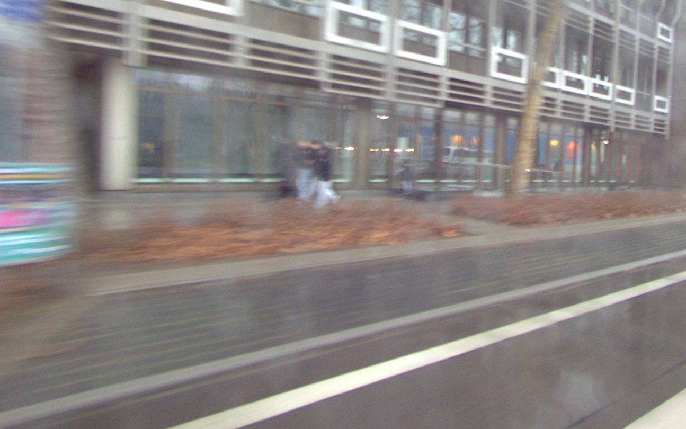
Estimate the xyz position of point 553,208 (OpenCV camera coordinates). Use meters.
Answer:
(5.07, -0.12, 12.31)

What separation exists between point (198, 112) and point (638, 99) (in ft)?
72.5

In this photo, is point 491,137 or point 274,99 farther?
point 491,137

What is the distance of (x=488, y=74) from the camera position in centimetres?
1905

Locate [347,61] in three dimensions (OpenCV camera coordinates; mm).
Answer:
(148, -4261, 15026)

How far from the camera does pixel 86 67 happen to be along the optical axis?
1399 cm

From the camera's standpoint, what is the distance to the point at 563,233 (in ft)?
35.0

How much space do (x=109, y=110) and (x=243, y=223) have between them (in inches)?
213

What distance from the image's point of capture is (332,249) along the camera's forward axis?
8.32 metres

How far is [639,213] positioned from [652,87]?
1953 cm

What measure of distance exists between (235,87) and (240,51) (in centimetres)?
201

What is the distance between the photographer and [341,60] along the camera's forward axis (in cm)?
1503

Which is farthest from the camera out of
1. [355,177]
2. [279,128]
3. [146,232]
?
[279,128]

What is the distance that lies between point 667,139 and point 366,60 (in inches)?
888

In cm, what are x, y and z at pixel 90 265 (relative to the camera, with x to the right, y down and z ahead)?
(-292, 56, 651)

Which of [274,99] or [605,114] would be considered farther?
[605,114]

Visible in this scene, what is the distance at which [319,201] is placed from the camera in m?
13.2

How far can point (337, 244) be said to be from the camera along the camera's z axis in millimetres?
8599

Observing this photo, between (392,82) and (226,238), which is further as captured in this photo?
(392,82)

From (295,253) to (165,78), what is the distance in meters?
8.24

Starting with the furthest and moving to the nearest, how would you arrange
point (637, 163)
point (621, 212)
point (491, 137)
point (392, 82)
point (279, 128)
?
point (637, 163)
point (279, 128)
point (491, 137)
point (392, 82)
point (621, 212)

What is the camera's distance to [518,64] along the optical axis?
21.5 m

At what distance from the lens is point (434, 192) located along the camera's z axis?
55.1ft
